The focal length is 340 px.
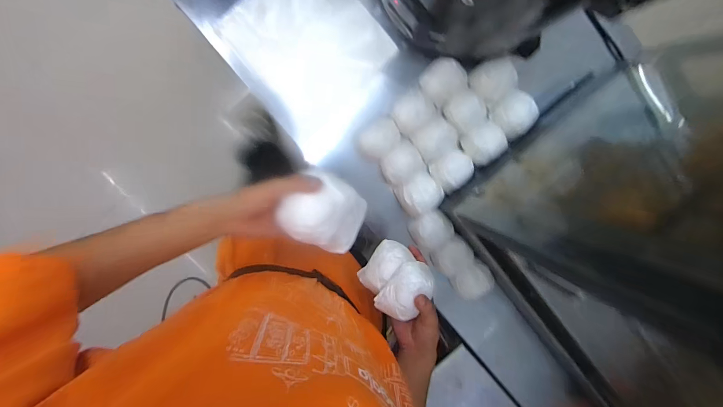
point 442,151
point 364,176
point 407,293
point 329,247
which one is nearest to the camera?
point 329,247

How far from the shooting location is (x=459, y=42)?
2.025 ft

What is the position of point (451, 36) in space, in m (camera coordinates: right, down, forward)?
(0.164, -0.302, 0.608)

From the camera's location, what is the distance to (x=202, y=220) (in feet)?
1.281

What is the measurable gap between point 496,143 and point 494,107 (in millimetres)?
75

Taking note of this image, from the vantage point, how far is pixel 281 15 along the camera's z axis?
0.663 m

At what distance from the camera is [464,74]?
0.655m

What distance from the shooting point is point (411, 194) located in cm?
70.1

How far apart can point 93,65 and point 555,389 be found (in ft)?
9.309

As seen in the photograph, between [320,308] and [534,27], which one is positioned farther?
[534,27]

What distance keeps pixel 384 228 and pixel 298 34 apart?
50.1 centimetres

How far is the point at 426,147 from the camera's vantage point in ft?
2.255

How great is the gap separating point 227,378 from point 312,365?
0.084m

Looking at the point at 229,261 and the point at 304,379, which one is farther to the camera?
the point at 229,261

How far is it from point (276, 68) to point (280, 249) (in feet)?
1.363

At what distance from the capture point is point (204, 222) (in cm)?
39.1

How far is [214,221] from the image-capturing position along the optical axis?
0.390 meters

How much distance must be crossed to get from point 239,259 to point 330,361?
0.981 feet

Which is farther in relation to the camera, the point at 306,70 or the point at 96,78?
the point at 96,78

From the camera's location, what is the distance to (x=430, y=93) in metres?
0.693

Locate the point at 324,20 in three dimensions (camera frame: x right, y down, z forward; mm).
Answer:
(-75, -370, 681)

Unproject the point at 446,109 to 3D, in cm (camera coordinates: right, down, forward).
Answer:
(17.3, -19.3, 68.6)

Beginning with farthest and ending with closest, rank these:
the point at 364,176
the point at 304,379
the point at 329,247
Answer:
1. the point at 364,176
2. the point at 329,247
3. the point at 304,379
